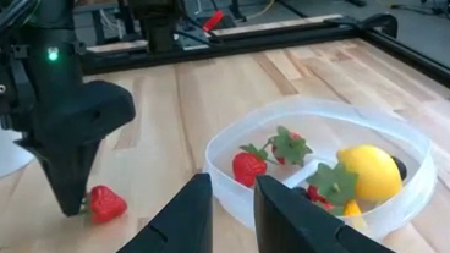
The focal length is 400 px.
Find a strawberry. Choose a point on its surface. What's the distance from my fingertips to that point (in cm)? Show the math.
Where the fingertips would meet: pixel (244, 191), depth: about 10.9 cm
Strawberry: pixel (106, 204), depth: about 35.0 cm
Forward = object depth - fingertip depth = 35.0 - 10.9 = 24.1 cm
Right of the fingertips: about -9.7 cm
Down from the fingertips: about 5.3 cm
Distance = sqrt(forward^2 + right^2 + down^2) = sqrt(24.1^2 + (-9.7)^2 + 5.3^2) = 26.5 cm
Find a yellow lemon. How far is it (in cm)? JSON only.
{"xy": [366, 159], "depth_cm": 32.0}
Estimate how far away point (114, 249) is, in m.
0.323
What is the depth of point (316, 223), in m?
0.075
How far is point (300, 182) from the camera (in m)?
0.333
